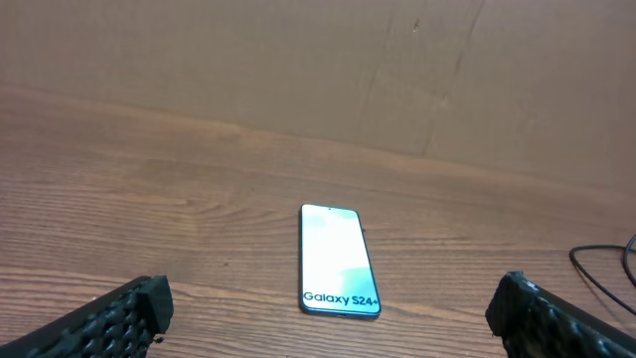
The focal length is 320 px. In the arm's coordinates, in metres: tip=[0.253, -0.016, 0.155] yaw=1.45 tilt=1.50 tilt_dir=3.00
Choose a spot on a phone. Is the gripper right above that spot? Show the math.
Phone: pixel (339, 288)
Spot straight below the gripper: below the picture
Offset right in the picture ≈ 0.058 m
Offset up in the picture ≈ 0.148 m
Picture right, in the arm's axes = (cos(yaw), sin(yaw)) = (cos(1.45), sin(1.45)) = (0.121, 0.993)
Picture up, in the arm's axes = (-sin(yaw), cos(yaw)) = (-0.993, 0.121)
Move = offset right · picture right + offset up · picture up = 0.058 · (0.121, 0.993) + 0.148 · (-0.993, 0.121) = (-0.140, 0.076) m
Target = tip + move = (0.253, -0.016) + (-0.140, 0.076) = (0.113, 0.060) m
Length of the move = √((-0.140)² + 0.076²) = 0.159 m
Lined up (within 0.02 m)? 0.159 ≥ 0.02, so no
